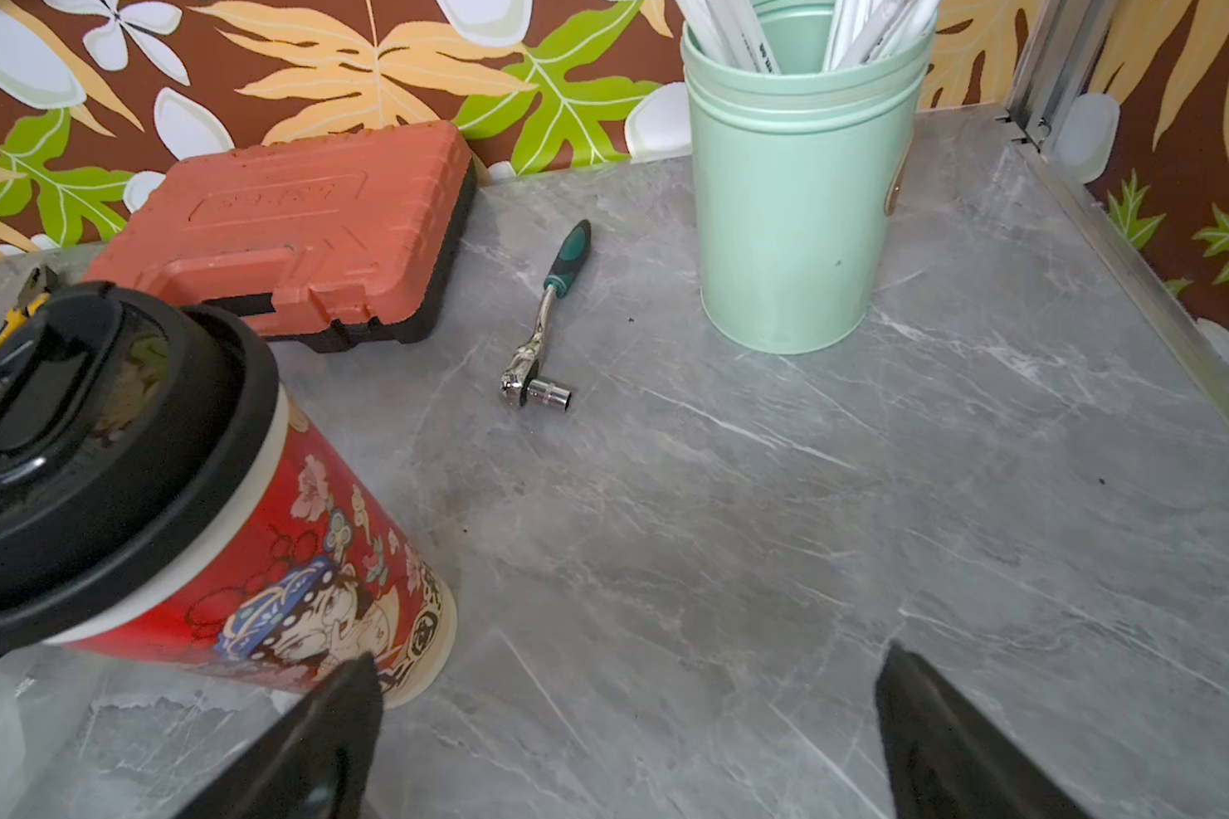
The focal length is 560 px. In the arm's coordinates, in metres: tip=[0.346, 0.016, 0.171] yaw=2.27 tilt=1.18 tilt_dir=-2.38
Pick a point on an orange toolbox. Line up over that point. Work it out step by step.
Orange toolbox: at (311, 233)
Going straight down, the gripper lands at: (686, 802)
Offset right in the image ≈ -0.232 m
Offset up in the image ≈ 0.297 m
Image right, in the arm's axes = (cos(yaw), sin(yaw)) = (cos(2.27), sin(2.27)) = (-0.644, 0.765)
Image up, in the arm's axes = (-sin(yaw), cos(yaw)) = (-0.765, -0.644)
Move = offset right · image right + offset up · image up = -0.232 · (-0.644, 0.765) + 0.297 · (-0.765, -0.644) = (-0.078, -0.369) m
Target = tip + move = (0.346, 0.016) + (-0.078, -0.369) = (0.268, -0.353) m
Distance to move = √((-0.078)² + (-0.369)²) = 0.377 m
Lined up already (within 0.02 m)? 0.377 ≥ 0.02, so no
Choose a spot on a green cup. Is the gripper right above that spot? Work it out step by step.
Green cup: at (797, 139)
Going straight down, the gripper lands at: (686, 802)
Offset right in the image ≈ 0.072 m
Offset up in the image ≈ 0.199 m
Image right, in the arm's axes = (cos(yaw), sin(yaw)) = (cos(2.27), sin(2.27)) = (-0.644, 0.765)
Image up, in the arm's axes = (-sin(yaw), cos(yaw)) = (-0.765, -0.644)
Move = offset right · image right + offset up · image up = 0.072 · (-0.644, 0.765) + 0.199 · (-0.765, -0.644) = (-0.199, -0.073) m
Target = tip + move = (0.346, 0.016) + (-0.199, -0.073) = (0.147, -0.057) m
Distance to move = √((-0.199)² + (-0.073)²) = 0.212 m
Lined up (within 0.02 m)? 0.212 ≥ 0.02, so no
